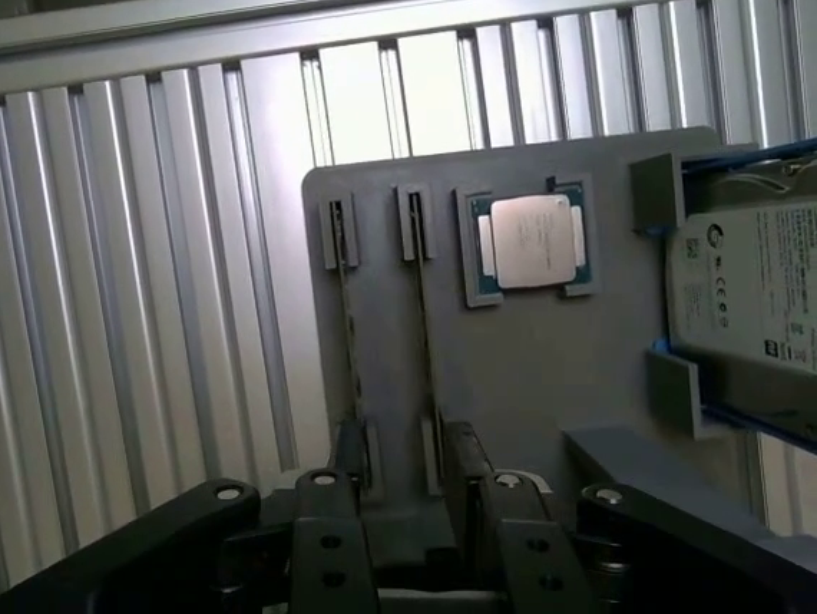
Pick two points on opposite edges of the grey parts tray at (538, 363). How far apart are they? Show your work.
Physical size: about 17.1 cm
Opposite edges: (321, 340), (662, 317)
Size in pixels = sqrt((662 - 321)^2 + (340 - 317)^2) = 342 px
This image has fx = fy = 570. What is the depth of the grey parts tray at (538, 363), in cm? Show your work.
Distance from the camera = focal length * physical size / size in pixels = 570 * 17.1 / 342 = 28.5 cm
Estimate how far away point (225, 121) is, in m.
0.284
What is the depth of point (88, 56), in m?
0.284
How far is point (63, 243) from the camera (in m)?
0.287
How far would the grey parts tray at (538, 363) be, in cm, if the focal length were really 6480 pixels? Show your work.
Distance from the camera = focal length * physical size / size in pixels = 6480 * 17.1 / 342 = 324.0 cm
